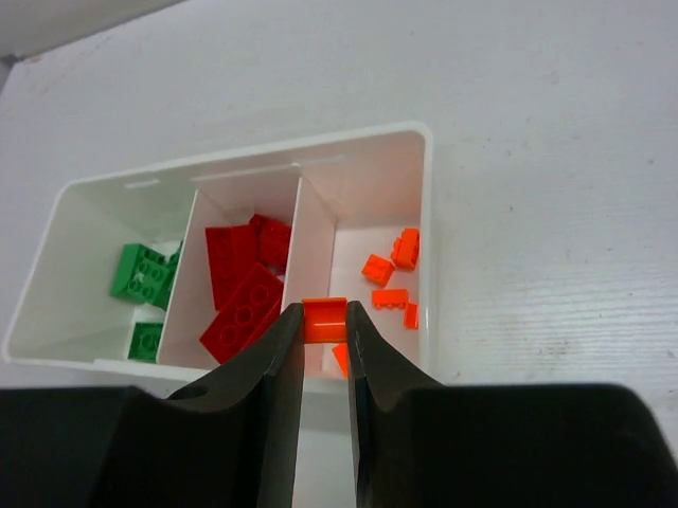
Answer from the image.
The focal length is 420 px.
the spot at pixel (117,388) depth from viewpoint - 3.8 cm.
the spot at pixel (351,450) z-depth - 26.7 cm.
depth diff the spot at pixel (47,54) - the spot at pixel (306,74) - 23.2 cm.
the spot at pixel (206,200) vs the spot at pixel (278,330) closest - The spot at pixel (278,330).
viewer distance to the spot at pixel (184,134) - 43.9 cm.
